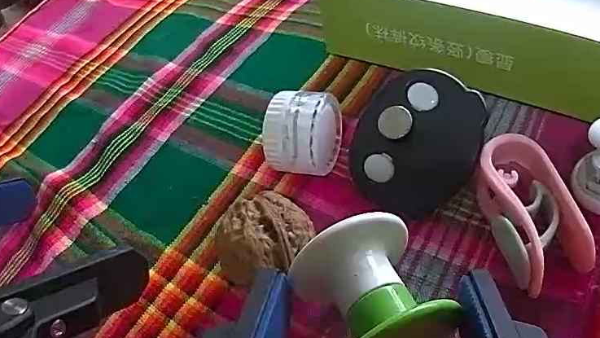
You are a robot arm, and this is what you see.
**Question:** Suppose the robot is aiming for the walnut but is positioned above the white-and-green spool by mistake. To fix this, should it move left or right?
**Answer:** left

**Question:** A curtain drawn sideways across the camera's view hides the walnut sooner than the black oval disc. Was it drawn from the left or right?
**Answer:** left

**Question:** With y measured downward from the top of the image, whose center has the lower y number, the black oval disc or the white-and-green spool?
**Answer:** the black oval disc

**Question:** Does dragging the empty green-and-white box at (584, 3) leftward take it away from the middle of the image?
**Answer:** no

